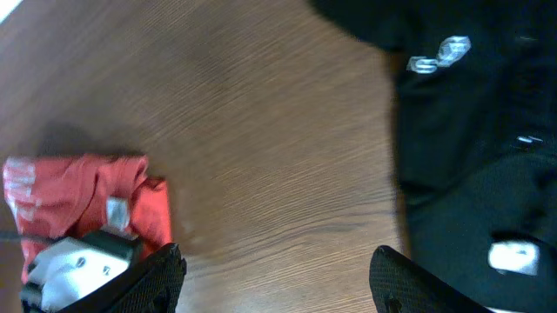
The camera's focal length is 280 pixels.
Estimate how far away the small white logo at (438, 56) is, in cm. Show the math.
Physical size ≈ 4.9 cm
Endpoints: (412, 71), (470, 40)
Size in pixels = sqrt((470 - 412)^2 + (71 - 40)^2) = 66 px
Depth = focal length * physical size / size in pixels = 280 * 4.9 / 66 = 20.8 cm
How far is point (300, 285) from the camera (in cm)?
30.6
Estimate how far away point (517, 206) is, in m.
0.23
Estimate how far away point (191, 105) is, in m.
0.32
